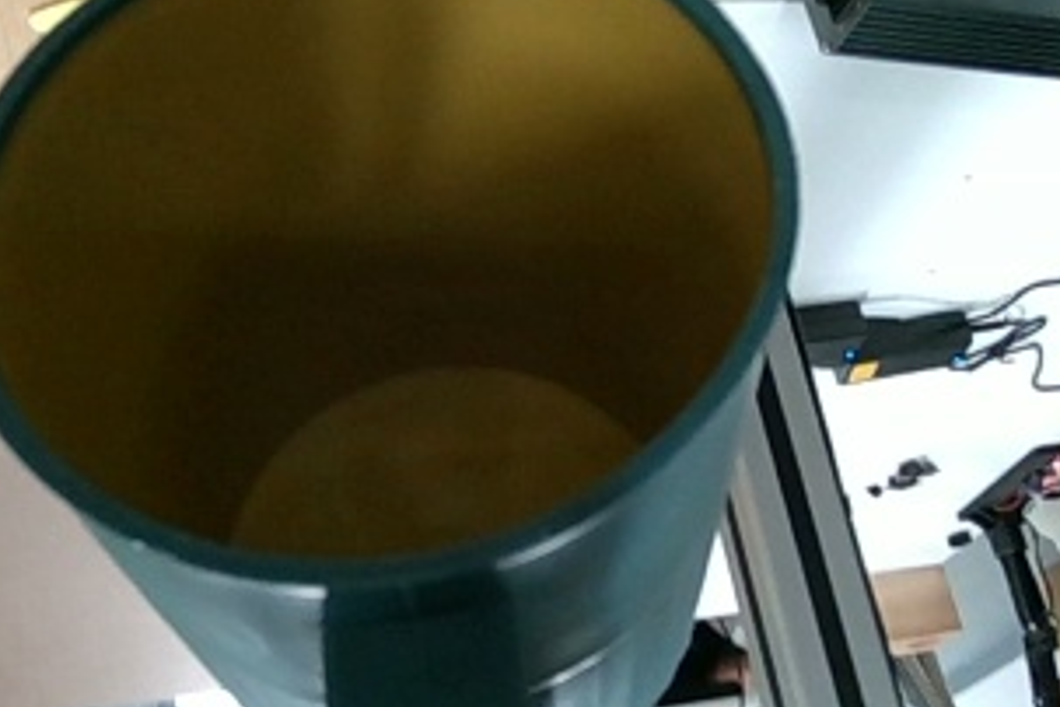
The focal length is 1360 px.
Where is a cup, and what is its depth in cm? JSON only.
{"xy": [379, 365], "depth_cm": 20.5}
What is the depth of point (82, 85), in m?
0.138
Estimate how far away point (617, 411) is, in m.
0.203
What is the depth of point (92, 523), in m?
0.117
